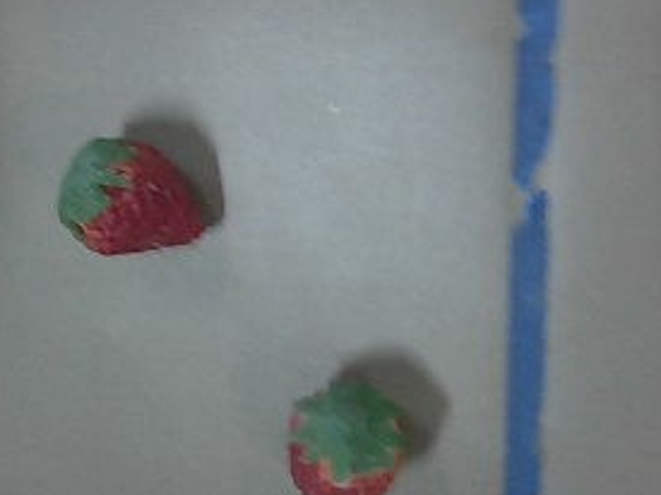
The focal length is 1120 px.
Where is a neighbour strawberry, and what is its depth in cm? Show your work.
Location: (344, 428)
Opposite edges: (289, 445), (405, 445)
Apparent size = 405 − 289 = 116 px
Physical size ≈ 2.9 cm
Distance = focal length × physical size ÷ apparent size = 1120 × 2.9 ÷ 116 = 28.0 cm
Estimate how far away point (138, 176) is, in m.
0.289
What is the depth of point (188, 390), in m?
0.321
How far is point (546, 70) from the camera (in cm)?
26.2
